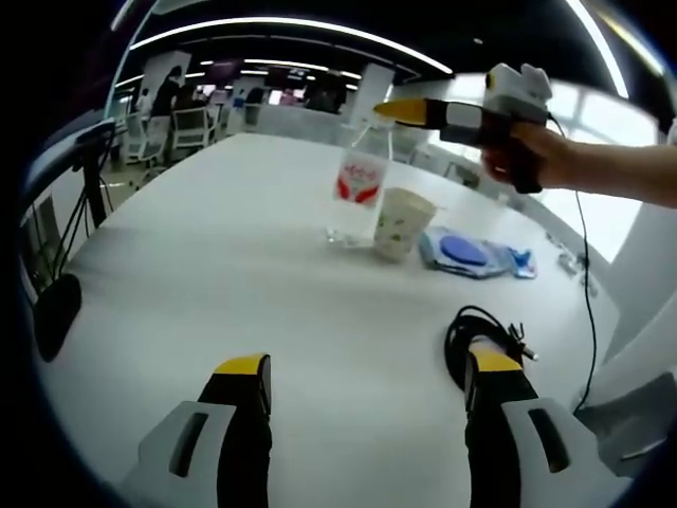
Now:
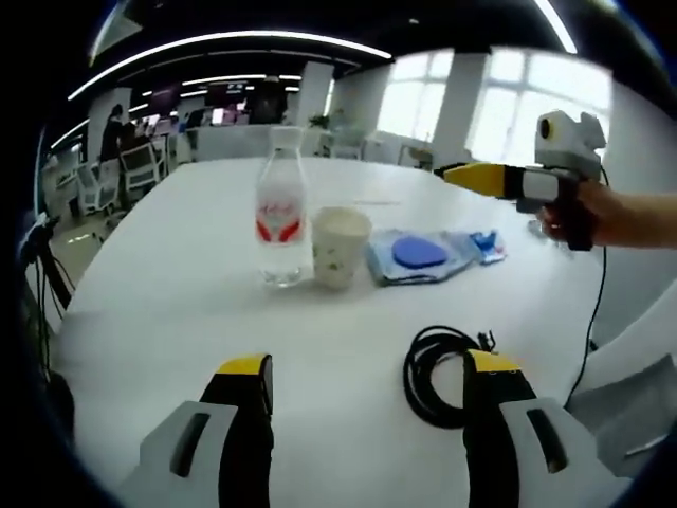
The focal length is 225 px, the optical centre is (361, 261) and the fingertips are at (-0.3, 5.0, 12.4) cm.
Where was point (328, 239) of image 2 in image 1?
[400, 211]
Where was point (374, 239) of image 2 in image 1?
[428, 230]
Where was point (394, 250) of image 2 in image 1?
[442, 243]
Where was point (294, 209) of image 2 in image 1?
[377, 177]
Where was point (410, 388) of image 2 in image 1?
[450, 356]
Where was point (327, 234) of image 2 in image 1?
[401, 206]
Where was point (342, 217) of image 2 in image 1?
[414, 197]
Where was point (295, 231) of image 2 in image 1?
[371, 196]
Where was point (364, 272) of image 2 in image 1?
[415, 254]
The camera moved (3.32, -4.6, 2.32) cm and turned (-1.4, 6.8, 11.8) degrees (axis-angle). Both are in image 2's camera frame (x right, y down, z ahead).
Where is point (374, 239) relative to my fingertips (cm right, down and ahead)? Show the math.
In image 1: (428, 230)
Lens distortion: too large to triangulate
Depth ≈ 37.1 cm
Right of the camera ≈ 2.3 cm
Down from the camera ≈ -3.6 cm
From the fingertips = (right, down, depth) - fingertips = (2.3, -3.6, 37.1) - (-0.3, 5.0, 12.4) = (2.6, -8.6, 24.7) cm
Between the fingers? no
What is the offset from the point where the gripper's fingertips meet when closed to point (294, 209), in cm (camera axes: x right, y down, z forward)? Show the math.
In image 1: (377, 177)
Lens distortion: small
Corrected for the turn = (377, 177) rotated by (1.4, -6.8, -11.8) degrees = (332, 172)
Shift in x = 332 - 294 = 38 px
Pixels from centre = 332 - 361 = -29 px
Depth = (focal length * move right - pixels from centre * move ahead) / shift = (225 * 3.32 - (-29) * 2.32) / 38 = (747 - (-67.28)) / 38 = 814.28 / 38 = 21.4 cm
Right of the camera ≈ -6.7 cm
Down from the camera ≈ -5.2 cm
From the fingertips = (right, down, depth) - fingertips = (-6.7, -5.2, 21.4) - (-0.3, 5.0, 12.4) = (-6.4, -10.2, 9.0) cm
Between the fingers? no
